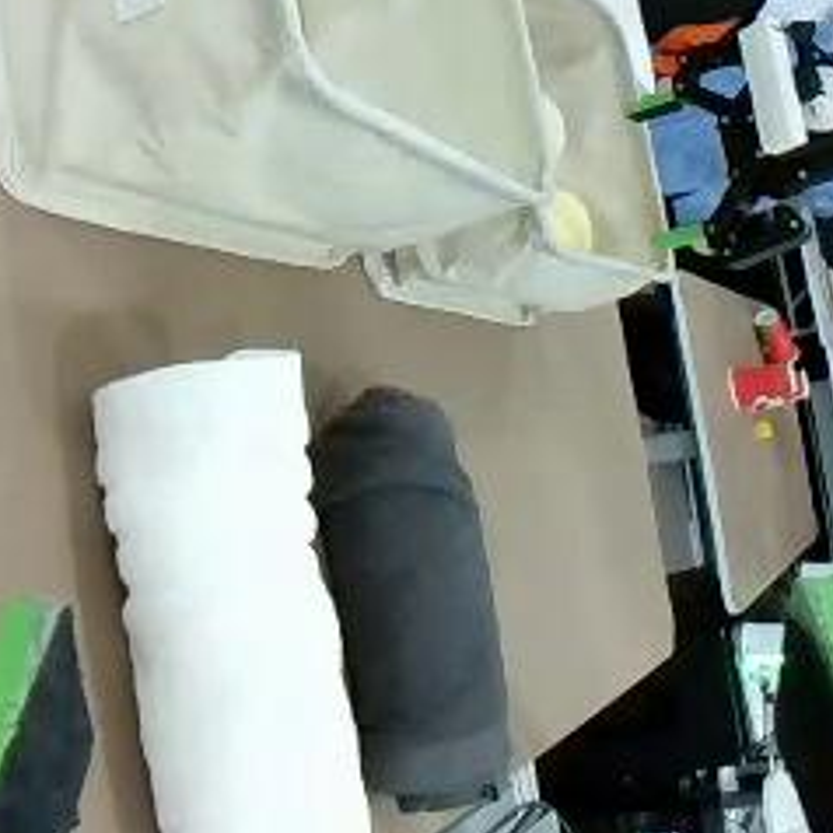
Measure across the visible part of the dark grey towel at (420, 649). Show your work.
Physical size ≈ 21.0 cm
Endpoints: (373, 388), (449, 805)
Size in pixels = sqrt((449 - 373)^2 + (805 - 388)^2) = 424 px
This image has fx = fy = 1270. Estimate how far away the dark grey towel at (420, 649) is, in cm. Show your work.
Depth = focal length * physical size / size in pixels = 1270 * 21.0 / 424 = 62.9 cm
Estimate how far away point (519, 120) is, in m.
0.68
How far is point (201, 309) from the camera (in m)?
0.58
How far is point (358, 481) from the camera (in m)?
0.60
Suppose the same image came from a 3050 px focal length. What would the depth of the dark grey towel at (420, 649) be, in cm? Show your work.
Depth = focal length * physical size / size in pixels = 3050 * 21.0 / 424 = 151.1 cm
